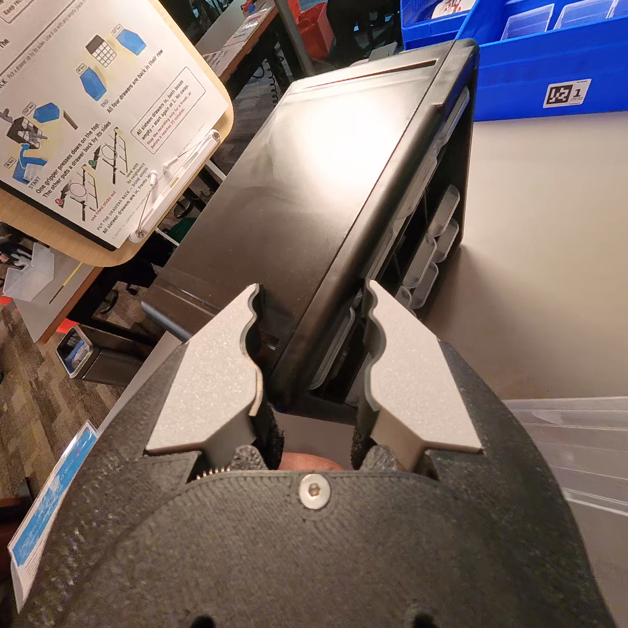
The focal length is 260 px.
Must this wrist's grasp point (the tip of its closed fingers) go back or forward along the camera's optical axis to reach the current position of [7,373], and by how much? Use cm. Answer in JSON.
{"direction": "forward", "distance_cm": 256.5}

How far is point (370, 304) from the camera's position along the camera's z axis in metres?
0.126

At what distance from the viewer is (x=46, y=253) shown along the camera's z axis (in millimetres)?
1478

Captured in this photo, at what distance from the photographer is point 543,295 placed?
0.282 meters

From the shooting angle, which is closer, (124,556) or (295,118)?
(124,556)

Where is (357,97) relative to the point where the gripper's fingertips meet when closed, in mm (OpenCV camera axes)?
(30, -138, 36)

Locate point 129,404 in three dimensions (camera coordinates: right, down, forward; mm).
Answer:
(-50, 25, 72)

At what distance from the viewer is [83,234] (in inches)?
13.89

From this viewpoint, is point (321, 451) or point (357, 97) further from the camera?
point (321, 451)

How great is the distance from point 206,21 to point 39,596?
17.162ft

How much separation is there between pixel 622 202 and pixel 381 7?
2.610 m

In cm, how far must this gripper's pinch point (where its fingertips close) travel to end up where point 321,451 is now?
24.0

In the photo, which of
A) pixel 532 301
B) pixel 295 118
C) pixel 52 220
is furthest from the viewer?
pixel 52 220

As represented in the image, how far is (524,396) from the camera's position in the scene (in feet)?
0.838

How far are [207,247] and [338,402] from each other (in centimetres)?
14.4

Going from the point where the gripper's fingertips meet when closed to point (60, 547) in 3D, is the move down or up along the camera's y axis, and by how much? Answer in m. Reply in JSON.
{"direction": "down", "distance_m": 0.058}

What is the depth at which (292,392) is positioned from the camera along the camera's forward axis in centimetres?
12.7

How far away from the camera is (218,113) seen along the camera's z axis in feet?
1.353

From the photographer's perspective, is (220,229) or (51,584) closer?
(51,584)

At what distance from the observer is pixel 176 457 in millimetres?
60

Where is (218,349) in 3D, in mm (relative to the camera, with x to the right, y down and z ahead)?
(-32, 12, 90)

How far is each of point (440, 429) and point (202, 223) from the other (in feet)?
0.692

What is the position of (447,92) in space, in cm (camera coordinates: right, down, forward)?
(7.8, -12.9, 15.4)

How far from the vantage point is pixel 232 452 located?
0.068m

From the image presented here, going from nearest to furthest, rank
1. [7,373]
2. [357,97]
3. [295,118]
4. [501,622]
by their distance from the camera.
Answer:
[501,622]
[357,97]
[295,118]
[7,373]

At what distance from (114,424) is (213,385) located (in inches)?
0.96

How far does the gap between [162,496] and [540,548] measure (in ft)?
0.232
